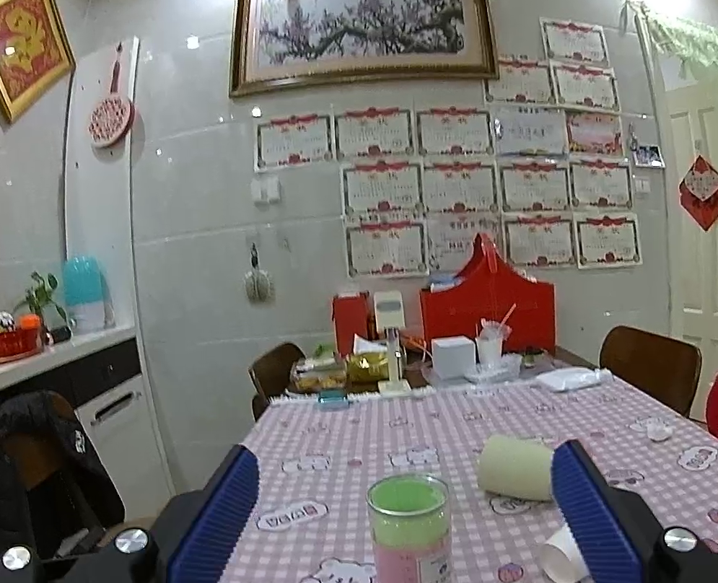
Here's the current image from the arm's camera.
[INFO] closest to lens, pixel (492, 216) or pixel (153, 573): pixel (153, 573)
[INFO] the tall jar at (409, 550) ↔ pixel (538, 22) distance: 1.79 m
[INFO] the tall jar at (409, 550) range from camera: 0.30 m
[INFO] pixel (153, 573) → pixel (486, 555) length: 0.44 m
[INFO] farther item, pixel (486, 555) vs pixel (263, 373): pixel (263, 373)
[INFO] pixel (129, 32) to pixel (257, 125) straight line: 0.84 m
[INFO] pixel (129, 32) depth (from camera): 1.50 m
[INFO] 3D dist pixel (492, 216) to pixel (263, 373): 0.93 m
